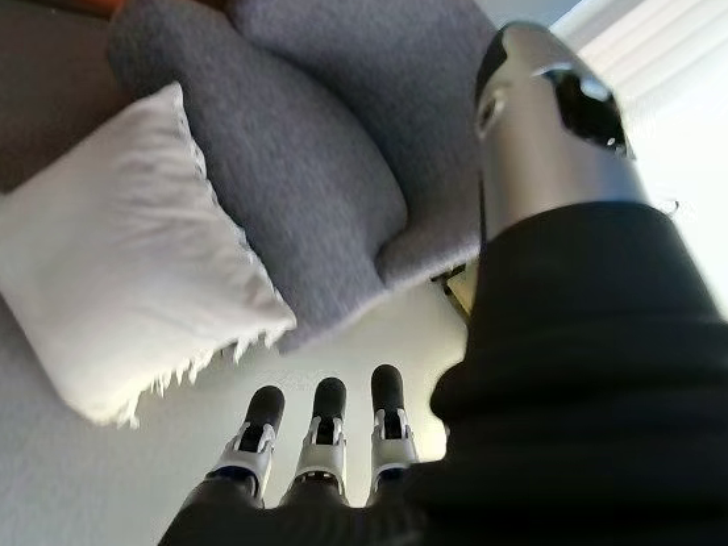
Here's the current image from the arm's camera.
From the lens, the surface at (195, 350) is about 0.566 m away.
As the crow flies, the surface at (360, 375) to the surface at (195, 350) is 0.720 m.
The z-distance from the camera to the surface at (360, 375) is 1.218 m.
